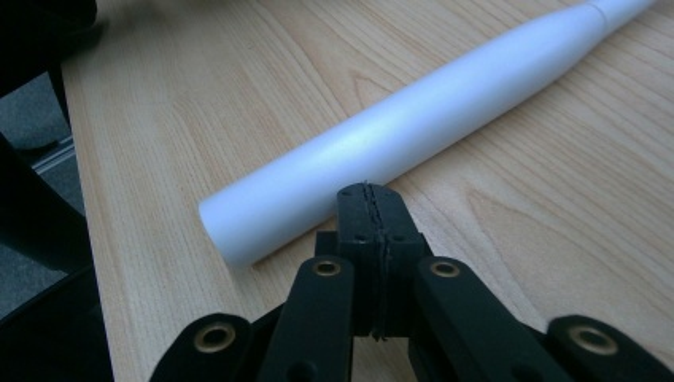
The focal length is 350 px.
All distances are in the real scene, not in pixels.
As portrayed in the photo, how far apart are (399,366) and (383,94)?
0.10 m

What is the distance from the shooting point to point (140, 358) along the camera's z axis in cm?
10.8

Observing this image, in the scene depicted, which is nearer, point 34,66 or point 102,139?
point 102,139

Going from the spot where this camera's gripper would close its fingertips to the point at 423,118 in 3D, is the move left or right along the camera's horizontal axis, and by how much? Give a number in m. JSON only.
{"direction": "right", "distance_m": 0.019}

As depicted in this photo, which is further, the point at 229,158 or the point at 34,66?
the point at 34,66

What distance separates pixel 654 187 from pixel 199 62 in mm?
193

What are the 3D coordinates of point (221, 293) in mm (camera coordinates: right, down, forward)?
(-38, 34, 114)

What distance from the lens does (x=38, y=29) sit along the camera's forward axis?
0.19 m

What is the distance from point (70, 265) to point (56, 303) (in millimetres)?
43

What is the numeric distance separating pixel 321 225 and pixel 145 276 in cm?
7.0

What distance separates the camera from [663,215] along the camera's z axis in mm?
99

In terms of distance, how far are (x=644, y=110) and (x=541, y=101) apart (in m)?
0.03

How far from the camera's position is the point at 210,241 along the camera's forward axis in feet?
0.41

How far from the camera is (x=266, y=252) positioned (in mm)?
113

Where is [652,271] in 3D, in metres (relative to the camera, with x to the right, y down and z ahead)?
(0.086, 0.022, 0.093)

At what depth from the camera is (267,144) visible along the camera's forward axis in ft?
0.46

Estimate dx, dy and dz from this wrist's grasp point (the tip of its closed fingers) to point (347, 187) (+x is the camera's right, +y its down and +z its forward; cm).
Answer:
(-0.6, -0.8, -1.8)

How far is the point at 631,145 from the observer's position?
11.1 centimetres

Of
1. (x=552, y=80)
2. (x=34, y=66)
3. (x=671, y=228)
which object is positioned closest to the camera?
(x=671, y=228)

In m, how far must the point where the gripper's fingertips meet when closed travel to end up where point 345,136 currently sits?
0.03

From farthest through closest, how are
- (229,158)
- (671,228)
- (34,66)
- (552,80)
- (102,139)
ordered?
1. (34,66)
2. (102,139)
3. (229,158)
4. (552,80)
5. (671,228)

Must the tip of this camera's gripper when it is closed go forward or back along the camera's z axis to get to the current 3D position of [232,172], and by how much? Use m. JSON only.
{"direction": "forward", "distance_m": 0.025}

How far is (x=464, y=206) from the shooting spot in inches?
4.42

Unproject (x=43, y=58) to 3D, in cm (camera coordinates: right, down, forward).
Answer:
(-17.1, -7.7, 20.0)

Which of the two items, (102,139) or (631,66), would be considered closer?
(631,66)

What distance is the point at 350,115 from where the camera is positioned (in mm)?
140
